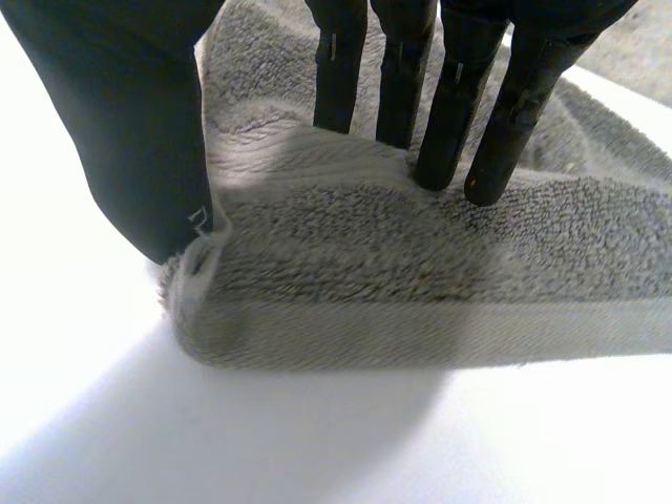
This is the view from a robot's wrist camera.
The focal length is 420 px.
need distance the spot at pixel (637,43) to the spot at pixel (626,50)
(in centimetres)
1.4
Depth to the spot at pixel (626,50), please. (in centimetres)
55.6
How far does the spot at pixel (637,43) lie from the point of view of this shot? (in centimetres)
54.7
